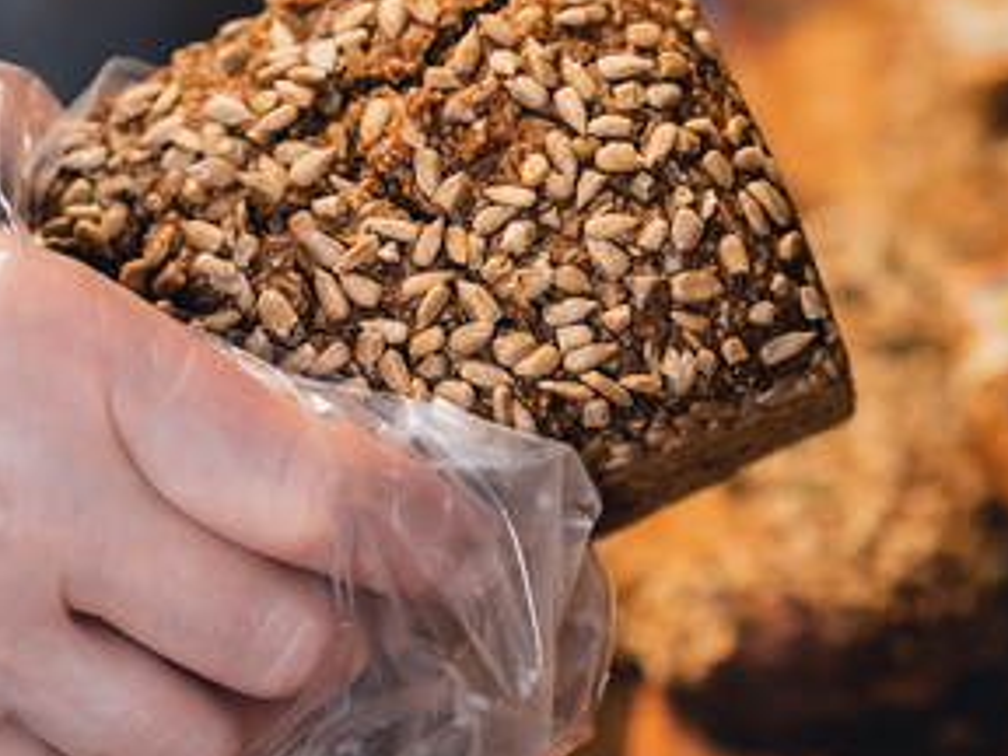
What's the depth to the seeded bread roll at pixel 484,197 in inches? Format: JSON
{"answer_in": 10.9}
